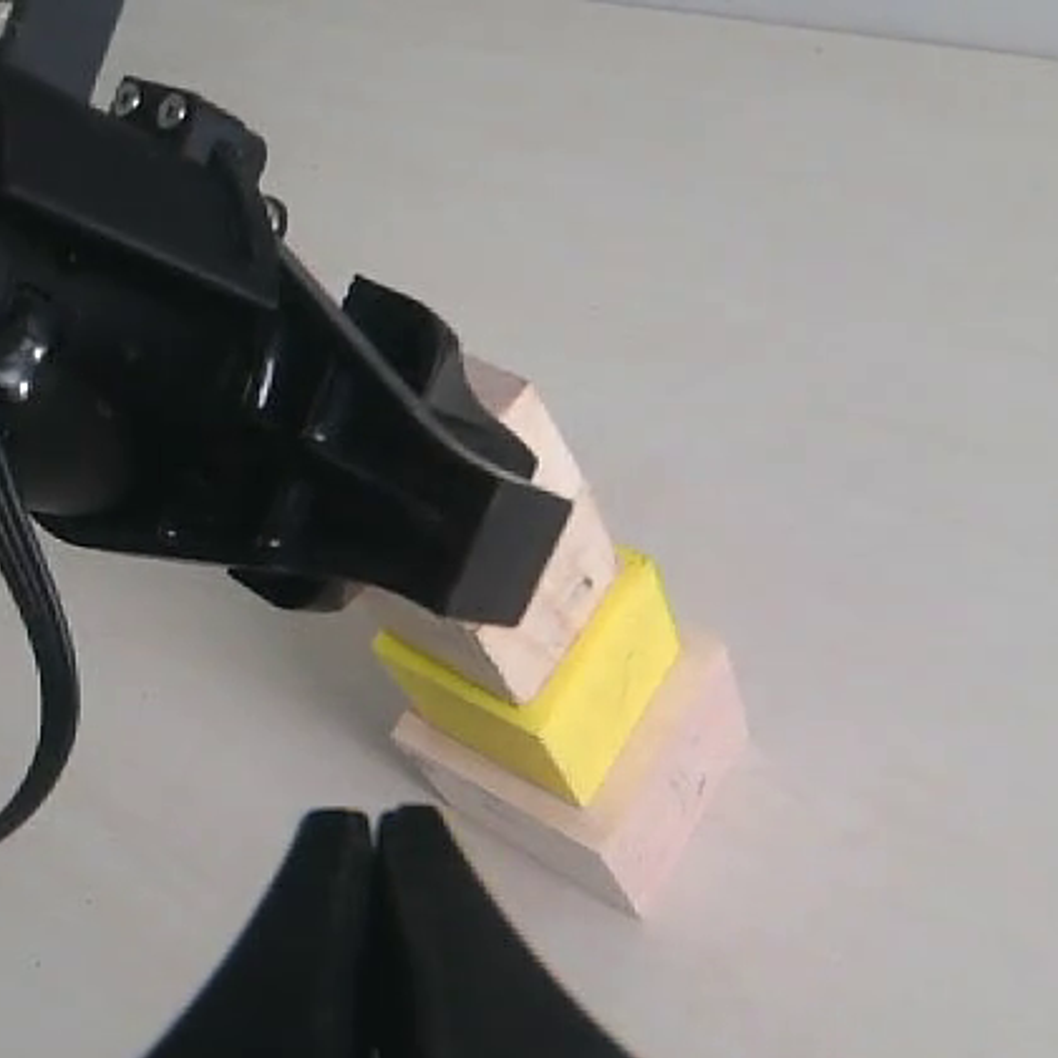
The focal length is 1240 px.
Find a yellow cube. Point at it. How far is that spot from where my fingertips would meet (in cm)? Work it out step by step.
Where the fingertips would meet: at (373, 905), depth ≈ 12.0 cm
Yellow cube: at (560, 741), depth ≈ 34.3 cm
Ahead = object depth − fingertip depth = 34.3 − 12.0 = 22.3 cm
Right of the fingertips ≈ 5.5 cm
Down from the fingertips ≈ 1.7 cm
Distance = √(ahead² + right² + down²) = √(22.3² + 5.5² + 1.7²) = 23.0 cm
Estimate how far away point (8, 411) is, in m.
0.20
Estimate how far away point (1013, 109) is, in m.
0.56
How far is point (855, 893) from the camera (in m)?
0.41
